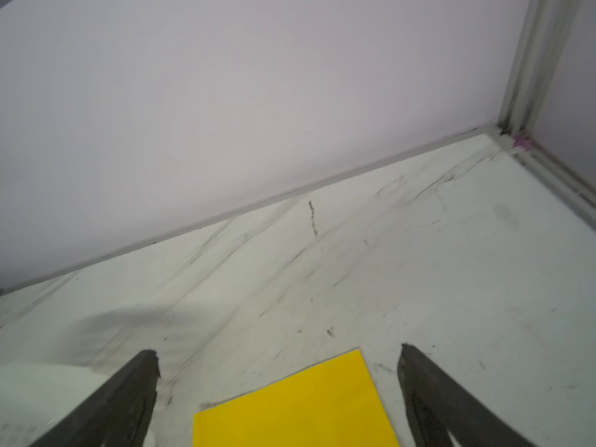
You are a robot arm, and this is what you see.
The estimated depth of the point at (18, 202) from the camera is 41.4 cm.
Looking at the flat paper napkin at (300, 402) and the point at (530, 114), what sits nearer the lens is the flat paper napkin at (300, 402).
The z-distance from the camera to the point at (356, 380) is 26.2 cm.
The vector from the flat paper napkin at (300, 402) to the point at (356, 380) has a length of 6.2 cm.
